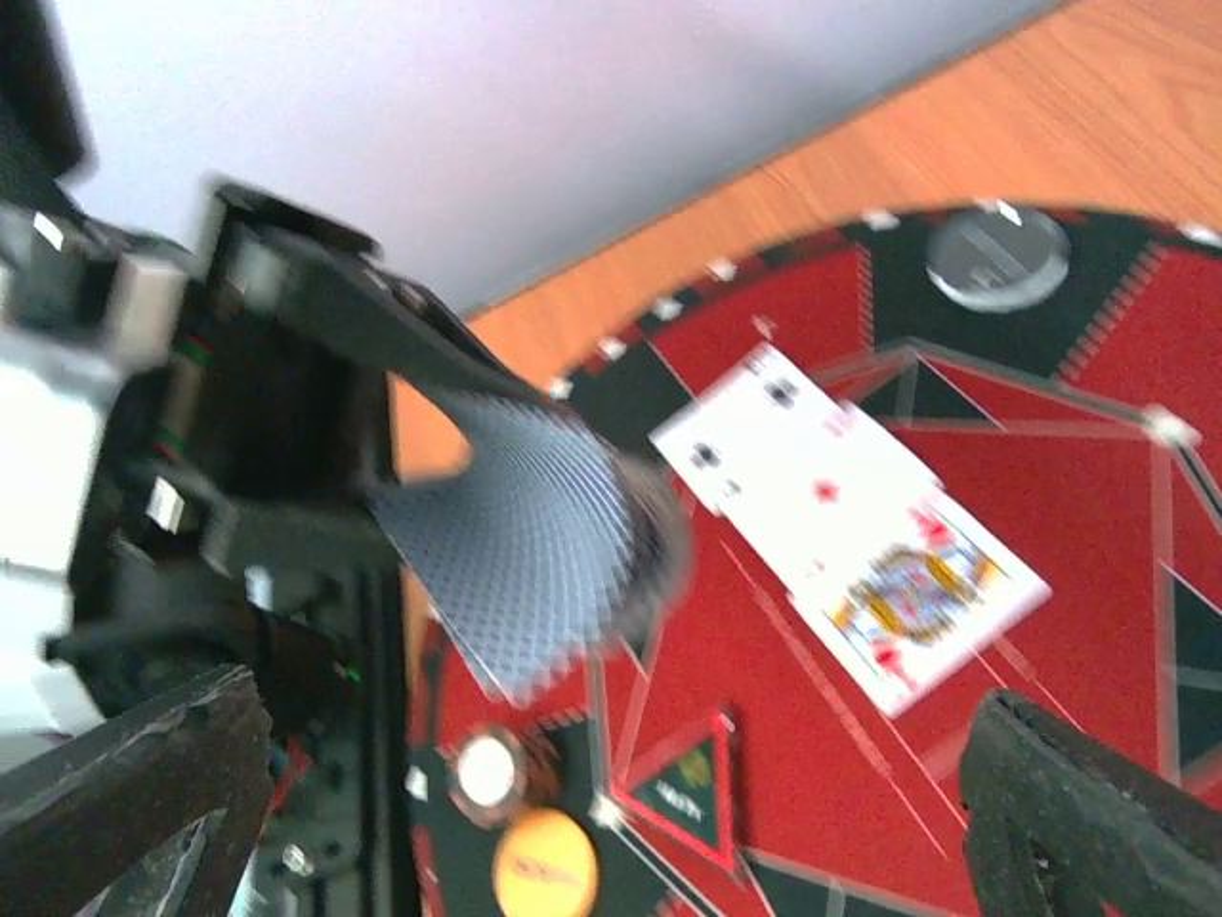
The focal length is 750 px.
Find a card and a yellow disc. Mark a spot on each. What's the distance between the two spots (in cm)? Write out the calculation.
Card: pixel (940, 587), depth: about 31.8 cm
Yellow disc: pixel (545, 868), depth: about 32.7 cm
Difference in the image plane: about 21.1 cm
Depth difference = 32.7 - 31.8 = 0.9 cm
Total distance = sqrt(difference in the image plane^2 + depth difference^2) = sqrt(21.1^2 + 0.9^2) = 21.1 cm
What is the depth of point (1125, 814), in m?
0.07
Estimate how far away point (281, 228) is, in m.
0.19
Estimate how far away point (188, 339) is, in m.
0.18
